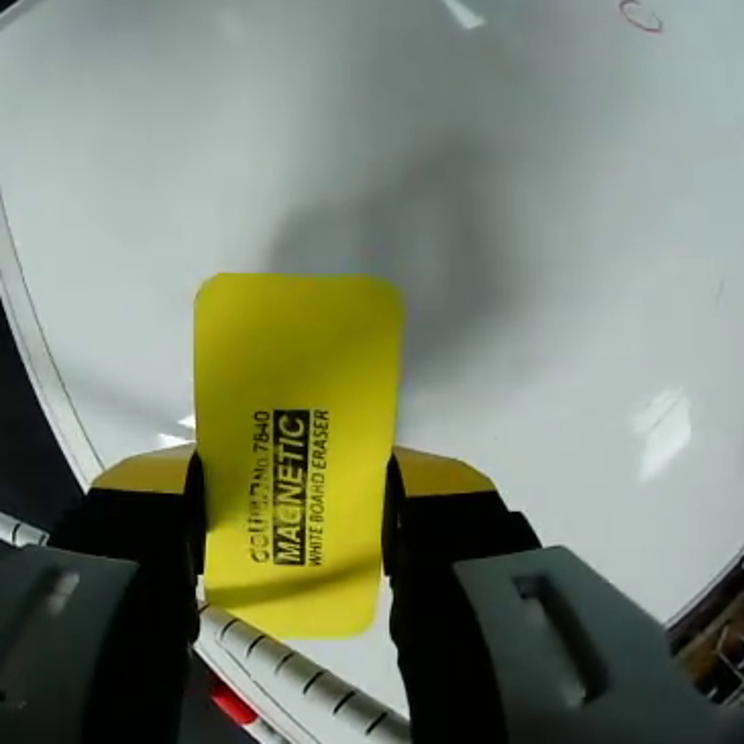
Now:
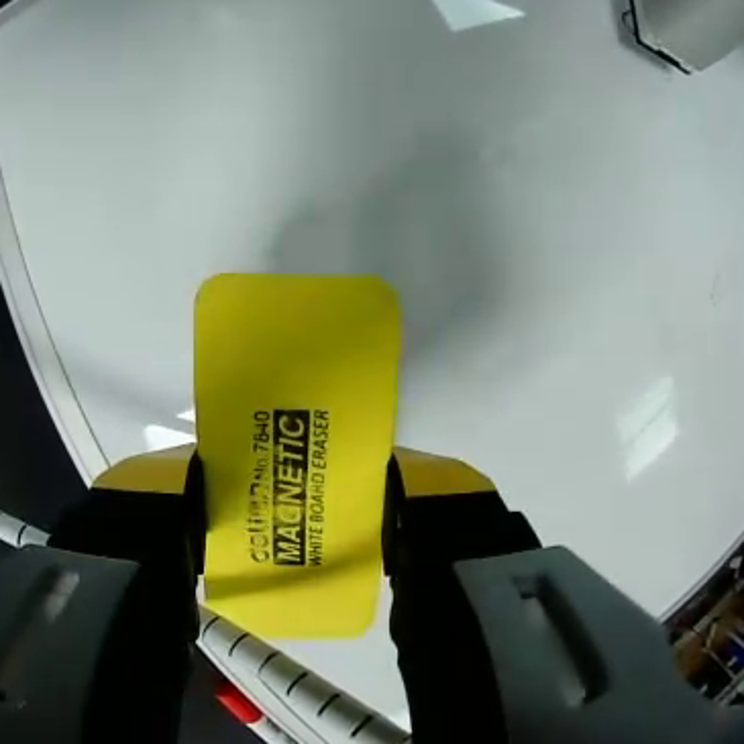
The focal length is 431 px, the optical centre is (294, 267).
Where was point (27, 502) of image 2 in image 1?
[30, 502]
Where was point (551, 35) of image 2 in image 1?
[557, 32]
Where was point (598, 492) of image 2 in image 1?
[605, 502]
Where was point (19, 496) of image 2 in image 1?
[22, 496]
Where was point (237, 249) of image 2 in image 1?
[234, 256]
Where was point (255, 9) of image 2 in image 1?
[253, 10]
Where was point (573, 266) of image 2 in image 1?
[581, 271]
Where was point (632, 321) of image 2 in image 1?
[642, 327]
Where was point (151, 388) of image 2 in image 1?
[151, 397]
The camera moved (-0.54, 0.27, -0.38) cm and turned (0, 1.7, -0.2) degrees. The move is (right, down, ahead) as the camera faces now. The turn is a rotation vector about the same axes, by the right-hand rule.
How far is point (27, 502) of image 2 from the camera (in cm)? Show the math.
Match in image 1: (30, 502)
Lens distortion: too large to triangulate
Estimated depth ≈ 16.6 cm
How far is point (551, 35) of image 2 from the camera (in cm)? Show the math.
Match in image 1: (557, 32)
Lens distortion: too large to triangulate
Estimated depth ≈ 16.8 cm
